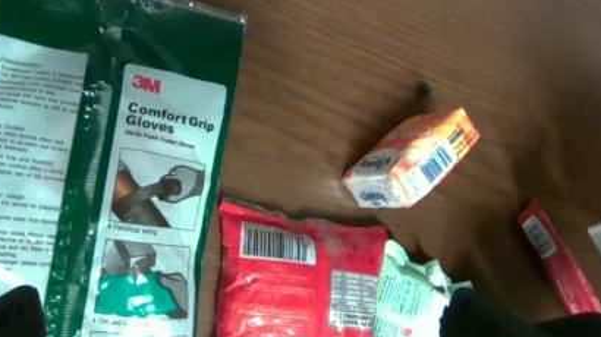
Query: In the image, is the small orange packet down or up with respect to the red snack bag at <296, 301>?
Result: up
Query: in the image, relative to the red snack bag at <296, 301>, is the small orange packet left or right?
Result: right
